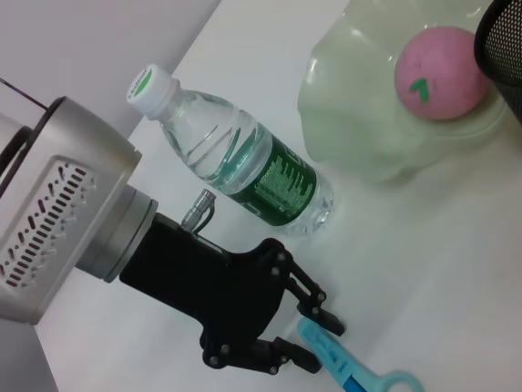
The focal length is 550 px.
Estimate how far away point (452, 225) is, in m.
0.368
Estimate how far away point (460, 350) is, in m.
0.324
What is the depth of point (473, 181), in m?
0.374
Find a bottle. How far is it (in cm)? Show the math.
Location: (250, 164)
Edges: (137, 74), (321, 224)
Size in pixels = √((321 - 137)² + (224 - 74)²) = 237 px
Real size ≈ 17.8 cm
Depth = focal length · real size / size in pixels = 550 · 17.8 / 237 = 41.3 cm
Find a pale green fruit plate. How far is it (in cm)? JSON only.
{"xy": [364, 137], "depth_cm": 44.2}
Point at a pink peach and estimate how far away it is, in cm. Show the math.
Location: (439, 74)
Edges: (424, 31), (453, 119)
Size in pixels = √((453 - 424)² + (119 - 31)²) = 93 px
Real size ≈ 6.4 cm
Depth = focal length · real size / size in pixels = 550 · 6.4 / 93 = 37.8 cm
